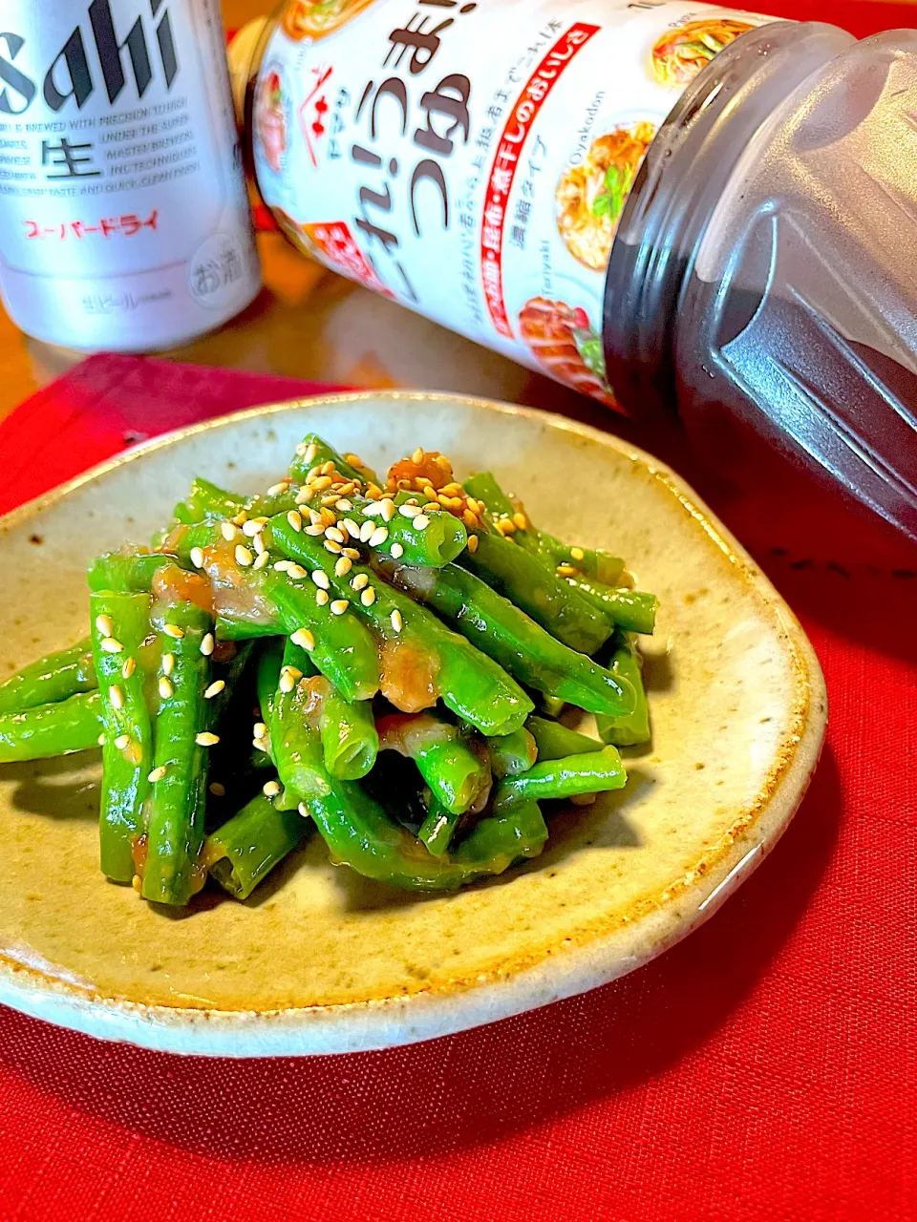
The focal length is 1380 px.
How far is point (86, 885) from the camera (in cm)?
20.6
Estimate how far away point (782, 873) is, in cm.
21.2
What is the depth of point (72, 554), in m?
0.259
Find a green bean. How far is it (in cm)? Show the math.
Pixel: (180, 762)
Endpoints: (170, 903), (187, 602)
Apparent span = √((187 - 170)² + (903 - 602)²) = 301 px
Actual span ≈ 4.5 cm
Distance = focal length × actual span / apparent span = 1380 × 4.5 / 301 = 20.6 cm
